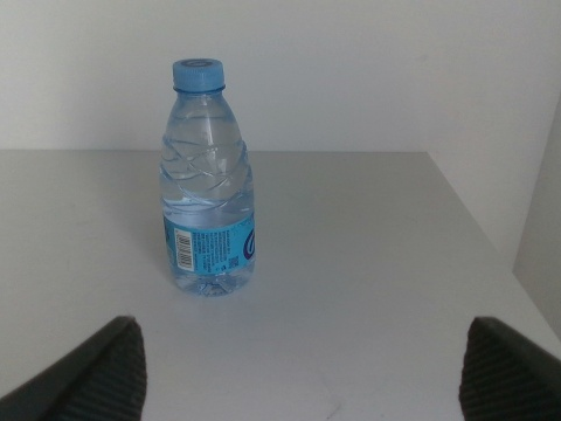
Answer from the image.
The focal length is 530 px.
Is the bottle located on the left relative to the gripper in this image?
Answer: yes
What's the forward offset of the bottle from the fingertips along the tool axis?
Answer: 0.236 m
